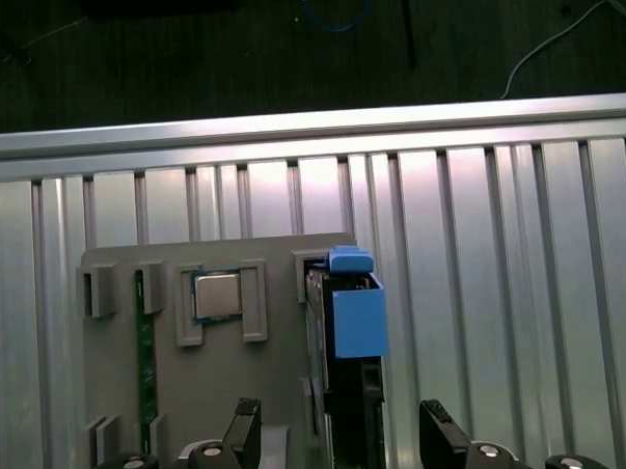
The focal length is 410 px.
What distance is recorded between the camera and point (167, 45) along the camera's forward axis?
3.767 feet

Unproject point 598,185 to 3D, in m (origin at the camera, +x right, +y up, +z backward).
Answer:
(0.233, 0.040, -0.331)

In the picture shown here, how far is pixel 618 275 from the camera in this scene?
1.073 feet

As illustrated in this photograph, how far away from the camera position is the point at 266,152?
0.322 meters

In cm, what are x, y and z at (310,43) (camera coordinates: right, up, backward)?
(-0.6, 54.6, -116.8)

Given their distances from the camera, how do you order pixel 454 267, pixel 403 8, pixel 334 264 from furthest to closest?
pixel 403 8
pixel 454 267
pixel 334 264

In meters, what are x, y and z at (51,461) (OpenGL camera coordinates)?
(-0.193, -0.167, -0.299)

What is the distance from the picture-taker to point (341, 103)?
1.150 metres

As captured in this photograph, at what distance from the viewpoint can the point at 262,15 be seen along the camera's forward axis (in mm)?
1169

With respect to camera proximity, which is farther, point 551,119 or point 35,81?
point 35,81

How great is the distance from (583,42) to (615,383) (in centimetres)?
125.2

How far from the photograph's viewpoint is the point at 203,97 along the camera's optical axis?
3.732ft

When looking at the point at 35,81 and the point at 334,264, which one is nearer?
the point at 334,264

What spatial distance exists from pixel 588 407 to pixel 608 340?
0.181 feet

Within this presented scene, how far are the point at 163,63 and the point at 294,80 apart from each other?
36.8 centimetres

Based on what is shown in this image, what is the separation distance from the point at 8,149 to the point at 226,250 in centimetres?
18.4

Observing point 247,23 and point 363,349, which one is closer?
point 363,349

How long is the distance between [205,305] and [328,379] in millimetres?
156

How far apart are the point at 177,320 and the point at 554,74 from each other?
4.316 ft

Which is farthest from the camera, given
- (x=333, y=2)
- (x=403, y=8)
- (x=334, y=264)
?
(x=333, y=2)

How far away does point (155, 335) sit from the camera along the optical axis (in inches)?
11.94

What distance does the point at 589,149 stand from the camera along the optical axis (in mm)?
334

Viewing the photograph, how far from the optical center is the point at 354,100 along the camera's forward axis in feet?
3.783
